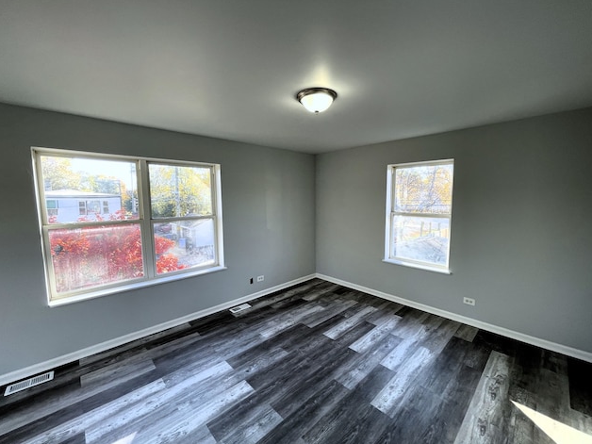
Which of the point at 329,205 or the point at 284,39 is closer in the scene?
the point at 284,39

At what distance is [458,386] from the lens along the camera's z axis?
2130 mm

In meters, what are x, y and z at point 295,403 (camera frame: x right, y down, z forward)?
(0.00, 1.48, 1.98)

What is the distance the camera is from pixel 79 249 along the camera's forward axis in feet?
8.54

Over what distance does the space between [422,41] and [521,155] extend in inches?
88.2

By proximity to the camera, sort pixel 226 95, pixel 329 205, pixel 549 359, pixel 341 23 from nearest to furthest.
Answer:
pixel 341 23
pixel 226 95
pixel 549 359
pixel 329 205

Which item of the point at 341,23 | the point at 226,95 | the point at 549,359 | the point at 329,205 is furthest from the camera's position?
the point at 329,205

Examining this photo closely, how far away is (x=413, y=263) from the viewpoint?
3687 mm

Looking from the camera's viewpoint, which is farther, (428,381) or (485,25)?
(428,381)

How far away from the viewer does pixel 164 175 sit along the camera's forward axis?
3.13 metres

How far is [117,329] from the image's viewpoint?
2.78 m

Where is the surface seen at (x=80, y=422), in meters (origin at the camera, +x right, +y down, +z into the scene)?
(-1.61, 1.50, 1.84)

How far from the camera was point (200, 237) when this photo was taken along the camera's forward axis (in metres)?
3.51

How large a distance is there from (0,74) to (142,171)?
4.41 feet

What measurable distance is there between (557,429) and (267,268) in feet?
11.5

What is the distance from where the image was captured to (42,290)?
237cm

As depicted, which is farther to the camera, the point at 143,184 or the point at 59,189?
the point at 143,184

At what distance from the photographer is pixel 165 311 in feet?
10.2

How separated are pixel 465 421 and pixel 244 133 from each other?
3582mm

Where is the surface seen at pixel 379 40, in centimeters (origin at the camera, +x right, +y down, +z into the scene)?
(46, -99, 132)

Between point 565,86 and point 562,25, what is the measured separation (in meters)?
1.01

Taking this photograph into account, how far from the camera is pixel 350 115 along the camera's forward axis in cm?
253

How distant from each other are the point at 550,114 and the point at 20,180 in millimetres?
5188
